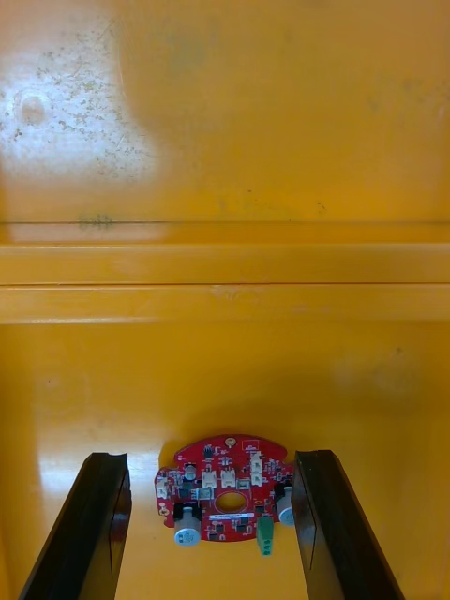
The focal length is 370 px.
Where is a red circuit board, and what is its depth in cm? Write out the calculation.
Location: (250, 467)
Edge pixels: (156, 487), (273, 487)
Size in the image = 273 − 156 = 117 px
Physical size ≈ 7.1 cm
Depth = focal length × physical size ÷ size in the image = 370 × 7.1 ÷ 117 = 22.5 cm
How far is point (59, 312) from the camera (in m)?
0.139
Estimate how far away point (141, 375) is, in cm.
21.3
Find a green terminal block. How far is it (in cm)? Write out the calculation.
Location: (264, 528)
Edge pixels: (265, 517), (265, 555)
Size in the image = 555 − 517 = 38 px
Physical size ≈ 2.3 cm
Depth = focal length × physical size ÷ size in the image = 370 × 2.3 ÷ 38 = 22.4 cm
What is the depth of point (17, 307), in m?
0.138
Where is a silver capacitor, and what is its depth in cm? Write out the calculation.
Location: (187, 532)
Edge pixels: (174, 526), (201, 526)
Size in the image = 201 − 174 = 27 px
Physical size ≈ 1.6 cm
Depth = focal length × physical size ÷ size in the image = 370 × 1.6 ÷ 27 = 21.9 cm
